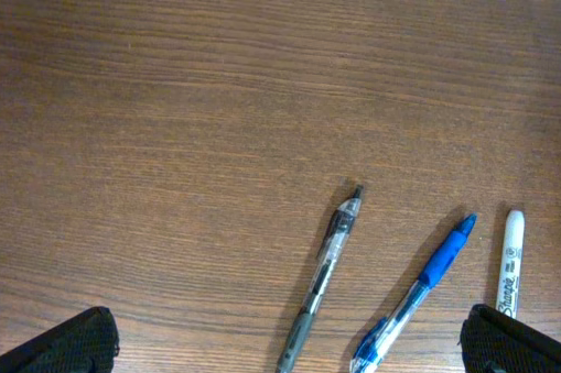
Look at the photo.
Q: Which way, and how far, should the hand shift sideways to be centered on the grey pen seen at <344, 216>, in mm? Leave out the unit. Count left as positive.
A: -33
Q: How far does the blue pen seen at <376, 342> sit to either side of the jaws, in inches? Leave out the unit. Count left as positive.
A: -2
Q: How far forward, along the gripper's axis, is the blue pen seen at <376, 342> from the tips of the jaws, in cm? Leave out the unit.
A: 10
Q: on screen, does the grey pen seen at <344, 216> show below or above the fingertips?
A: above
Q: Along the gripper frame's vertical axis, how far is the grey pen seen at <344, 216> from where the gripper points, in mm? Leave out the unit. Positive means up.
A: -40
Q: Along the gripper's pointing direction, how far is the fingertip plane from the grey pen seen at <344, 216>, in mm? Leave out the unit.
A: 134
